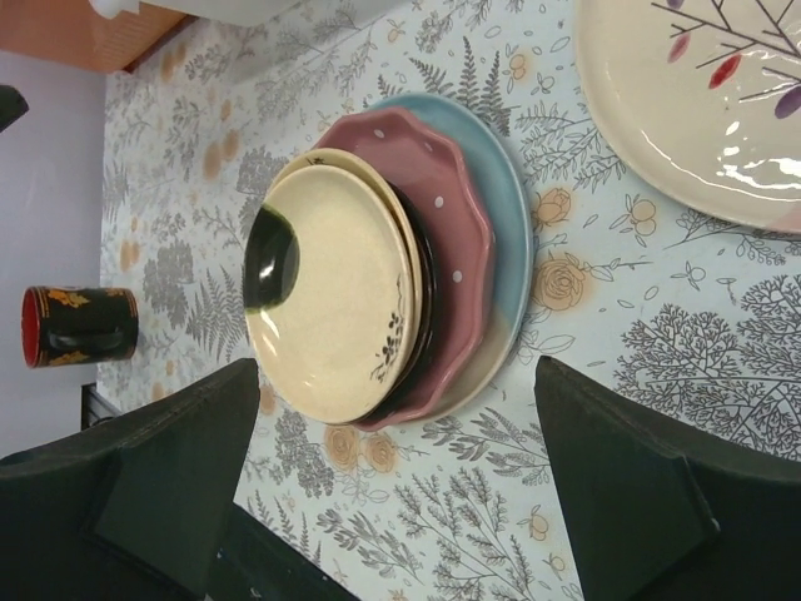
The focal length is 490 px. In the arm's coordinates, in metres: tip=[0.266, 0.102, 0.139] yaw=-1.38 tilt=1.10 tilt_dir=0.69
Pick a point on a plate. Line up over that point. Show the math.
Plate: at (327, 287)
Going straight down, the gripper lands at: (578, 349)
Offset right in the image: about -0.138 m
Offset up in the image: about 0.035 m
Image right, in the arm's axes = (cos(yaw), sin(yaw)) = (cos(-1.38), sin(-1.38)) = (0.190, -0.982)
Image up, in the arm's axes = (-sin(yaw), cos(yaw)) = (0.982, 0.190)
Move = offset right * image right + offset up * image up = -0.138 * (0.190, -0.982) + 0.035 * (0.982, 0.190) = (0.008, 0.142) m
Target = tip + move = (0.266, 0.102) + (0.008, 0.142) = (0.274, 0.244) m
Distance to move = sqrt(0.008^2 + 0.142^2) = 0.142 m
Already lined up (within 0.02 m)? 0.142 >= 0.02, so no
